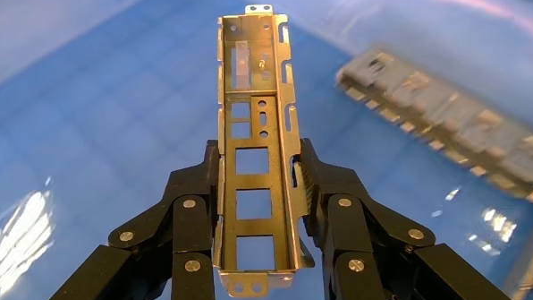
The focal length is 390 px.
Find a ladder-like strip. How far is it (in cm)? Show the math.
Position in the image: (451, 124)
Opposite edges: (443, 152), (474, 97)
Size in pixels = sqrt((474 - 443)^2 + (152 - 97)^2) = 63 px
Physical size: about 3.5 cm
Distance from the camera = focal length * physical size / size in pixels = 390 * 3.5 / 63 = 21.7 cm
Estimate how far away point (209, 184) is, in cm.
13.3
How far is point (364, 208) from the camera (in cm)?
12.0
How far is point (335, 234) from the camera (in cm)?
10.5
